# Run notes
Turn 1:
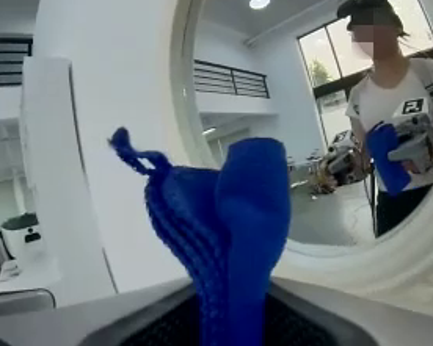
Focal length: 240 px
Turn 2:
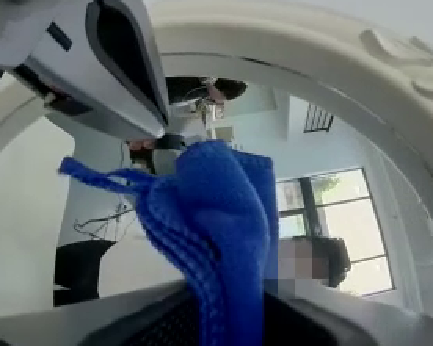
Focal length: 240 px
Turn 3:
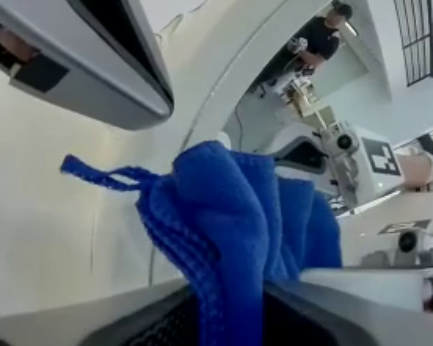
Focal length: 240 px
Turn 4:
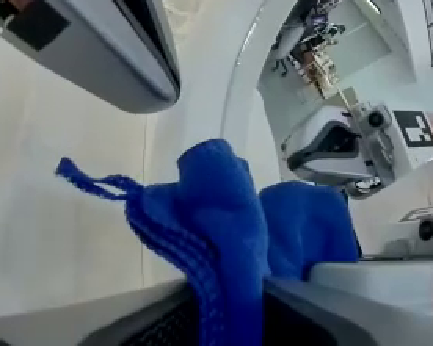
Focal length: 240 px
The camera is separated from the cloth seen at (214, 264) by nine centimetres.
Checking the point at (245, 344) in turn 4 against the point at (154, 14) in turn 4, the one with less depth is the point at (245, 344) in turn 4.
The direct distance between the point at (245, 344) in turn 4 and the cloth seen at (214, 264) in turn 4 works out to three centimetres.
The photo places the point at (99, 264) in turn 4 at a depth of twenty centimetres.
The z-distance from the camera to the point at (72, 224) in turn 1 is one hundred eight centimetres.
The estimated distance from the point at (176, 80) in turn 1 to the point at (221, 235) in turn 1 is forty-four centimetres.
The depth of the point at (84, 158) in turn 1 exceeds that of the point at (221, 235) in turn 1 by one hundred three centimetres.
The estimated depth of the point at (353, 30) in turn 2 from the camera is thirteen centimetres.
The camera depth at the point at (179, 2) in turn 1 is forty-one centimetres.
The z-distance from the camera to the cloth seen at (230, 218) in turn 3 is nine centimetres.
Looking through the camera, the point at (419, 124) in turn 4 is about twenty-two centimetres away.
